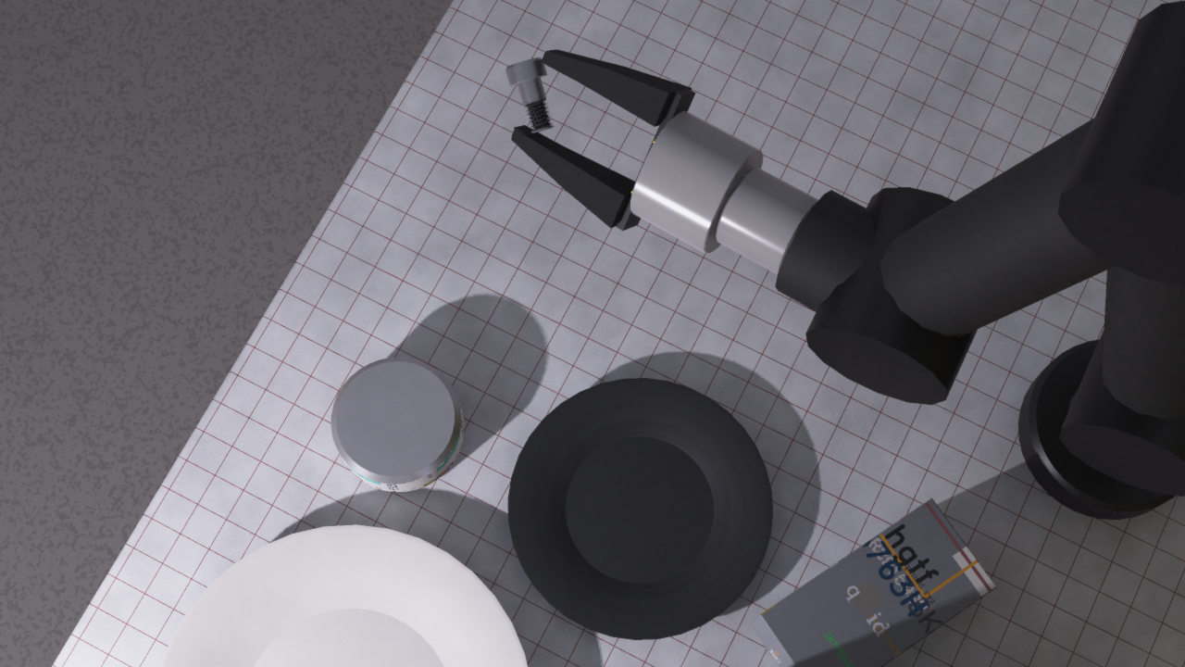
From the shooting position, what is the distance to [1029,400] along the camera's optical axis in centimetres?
109.2

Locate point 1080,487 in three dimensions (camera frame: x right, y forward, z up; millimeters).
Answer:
(313, 1067, -99)

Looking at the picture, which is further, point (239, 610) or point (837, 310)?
point (239, 610)

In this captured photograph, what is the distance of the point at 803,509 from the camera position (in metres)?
1.098

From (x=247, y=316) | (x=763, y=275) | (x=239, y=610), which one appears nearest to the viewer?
(x=239, y=610)

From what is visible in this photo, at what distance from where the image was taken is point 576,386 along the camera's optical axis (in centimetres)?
112.2

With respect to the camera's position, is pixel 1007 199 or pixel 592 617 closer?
pixel 1007 199

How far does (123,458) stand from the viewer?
182.1cm

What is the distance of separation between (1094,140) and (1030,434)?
0.386 meters

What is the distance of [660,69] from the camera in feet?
3.907

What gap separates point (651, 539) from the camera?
1088 millimetres

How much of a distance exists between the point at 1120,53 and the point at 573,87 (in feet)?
1.294

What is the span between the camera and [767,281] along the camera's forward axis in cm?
114.4

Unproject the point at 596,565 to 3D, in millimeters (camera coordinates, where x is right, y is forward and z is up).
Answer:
(3, 1083, -151)

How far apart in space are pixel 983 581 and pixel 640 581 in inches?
8.56

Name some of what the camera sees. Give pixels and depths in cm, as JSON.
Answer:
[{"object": "bolt", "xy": [531, 91], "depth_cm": 103.9}, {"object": "can", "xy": [397, 424], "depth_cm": 107.8}]

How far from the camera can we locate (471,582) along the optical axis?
1.060 meters

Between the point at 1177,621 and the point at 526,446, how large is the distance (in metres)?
0.437
